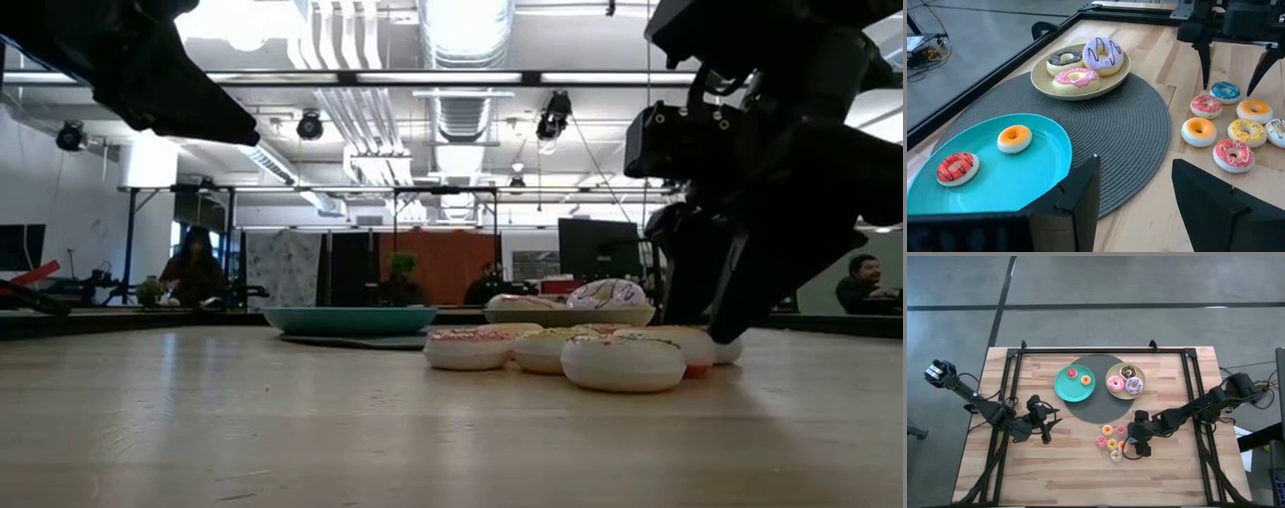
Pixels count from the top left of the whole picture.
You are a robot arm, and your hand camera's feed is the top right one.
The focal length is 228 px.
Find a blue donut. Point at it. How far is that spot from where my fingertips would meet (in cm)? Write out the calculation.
Where the fingertips would meet: pixel (1140, 167), depth ≈ 11.0 cm
Blue donut: pixel (1225, 92), depth ≈ 37.6 cm
Ahead = object depth - fingertip depth = 37.6 - 11.0 = 26.6 cm
Right of the fingertips ≈ 16.7 cm
Down from the fingertips ≈ -7.9 cm
Straight-line distance = √(ahead² + right² + down²) = √(26.6² + 16.7² + (-7.9)²) = 32.4 cm
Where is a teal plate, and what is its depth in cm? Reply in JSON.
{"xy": [1043, 150], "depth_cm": 32.8}
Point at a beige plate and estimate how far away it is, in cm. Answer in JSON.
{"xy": [1043, 78], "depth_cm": 45.2}
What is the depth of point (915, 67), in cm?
258.6
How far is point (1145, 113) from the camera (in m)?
0.374
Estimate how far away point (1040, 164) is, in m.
0.310
